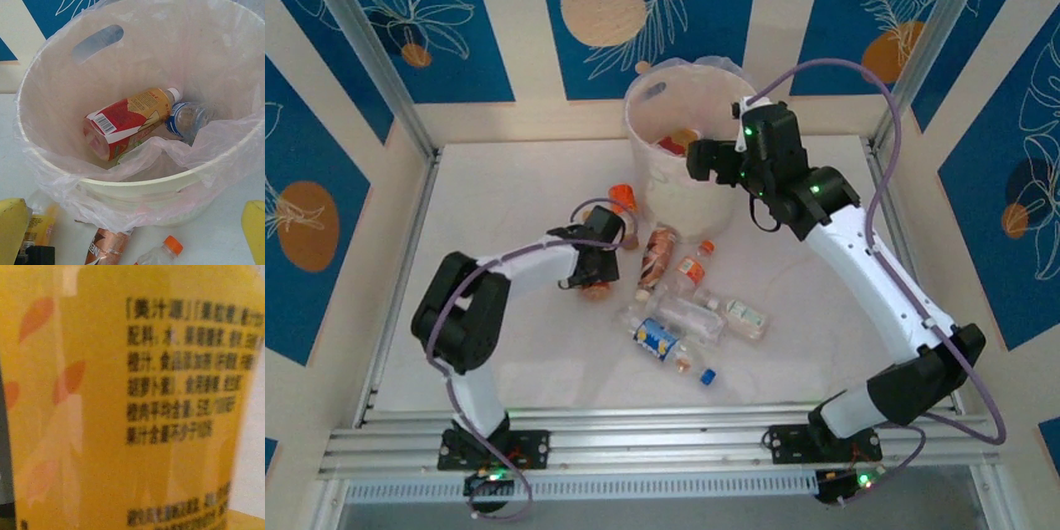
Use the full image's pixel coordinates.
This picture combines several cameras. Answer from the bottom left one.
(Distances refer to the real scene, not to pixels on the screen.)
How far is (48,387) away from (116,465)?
0.059 feet

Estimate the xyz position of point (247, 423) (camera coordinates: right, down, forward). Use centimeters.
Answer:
(4.3, 1.0, 11.4)

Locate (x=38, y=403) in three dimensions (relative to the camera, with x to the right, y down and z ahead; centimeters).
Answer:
(-1.6, 0.1, 4.8)

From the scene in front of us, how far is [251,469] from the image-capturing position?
115 millimetres

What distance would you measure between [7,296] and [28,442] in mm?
25

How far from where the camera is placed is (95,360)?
0.156 ft

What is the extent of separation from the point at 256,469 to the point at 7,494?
0.096 meters

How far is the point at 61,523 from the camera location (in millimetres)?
49

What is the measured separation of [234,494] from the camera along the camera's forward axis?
11.4 centimetres

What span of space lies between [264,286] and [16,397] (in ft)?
0.340

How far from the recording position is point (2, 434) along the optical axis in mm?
50

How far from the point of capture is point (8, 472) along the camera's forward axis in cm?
5.1

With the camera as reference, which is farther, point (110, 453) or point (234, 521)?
point (234, 521)

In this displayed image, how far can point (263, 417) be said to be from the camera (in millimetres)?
115

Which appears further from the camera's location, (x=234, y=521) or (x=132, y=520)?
(x=234, y=521)

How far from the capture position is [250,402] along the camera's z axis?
0.114 m

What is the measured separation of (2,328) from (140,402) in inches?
1.06

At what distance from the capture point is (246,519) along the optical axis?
7.8 centimetres

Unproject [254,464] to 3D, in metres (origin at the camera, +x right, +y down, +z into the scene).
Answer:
(0.046, 0.026, 0.115)

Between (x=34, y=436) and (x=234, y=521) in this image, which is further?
(x=234, y=521)
